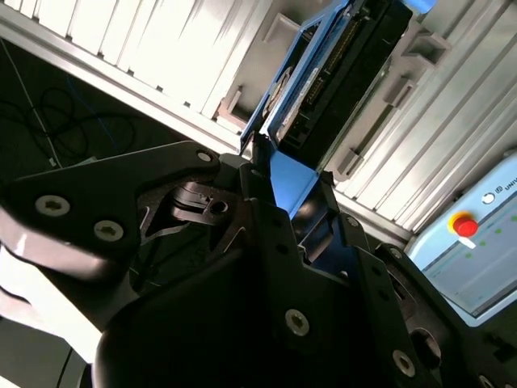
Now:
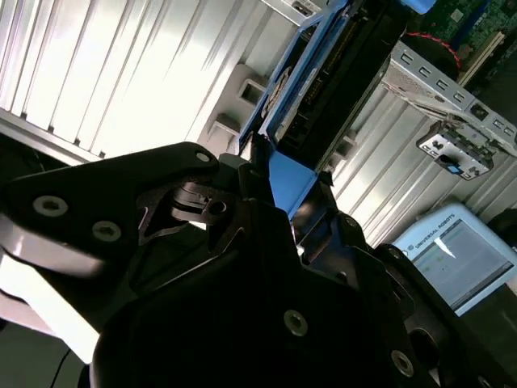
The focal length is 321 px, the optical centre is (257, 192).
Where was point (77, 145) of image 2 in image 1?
[100, 58]
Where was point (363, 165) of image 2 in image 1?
[443, 87]
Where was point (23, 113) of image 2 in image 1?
[35, 17]
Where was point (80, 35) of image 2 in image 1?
out of view
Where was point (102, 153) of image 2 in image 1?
[130, 70]
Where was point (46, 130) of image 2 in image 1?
[63, 37]
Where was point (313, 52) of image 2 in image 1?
moved
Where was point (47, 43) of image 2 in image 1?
out of view
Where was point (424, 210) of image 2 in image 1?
[511, 146]
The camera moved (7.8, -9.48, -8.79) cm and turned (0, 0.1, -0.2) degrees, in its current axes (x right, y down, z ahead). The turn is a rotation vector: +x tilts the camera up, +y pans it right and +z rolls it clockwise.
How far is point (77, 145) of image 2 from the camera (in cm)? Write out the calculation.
In image 1: (100, 58)
Lens distortion: small
Without the rotation = (100, 58) rotated by (0, -0.1, 0.2) degrees = (100, 57)
Parallax in y = 57 - 145 = -88 px
Pixels from centre = 57 - 192 = -135 px
Depth = (focal length * move down - pixels from centre * move ahead) / parallax = (321 * (-9.48) - (-135) * (-8.79)) / (-88) = (-3043.08 - 1186.65) / (-88) = -4229.73 / (-88) = 48.1 cm
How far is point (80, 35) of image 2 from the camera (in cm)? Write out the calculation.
In image 1: out of view, so can't triangulate
Depth ~ 41.7 cm
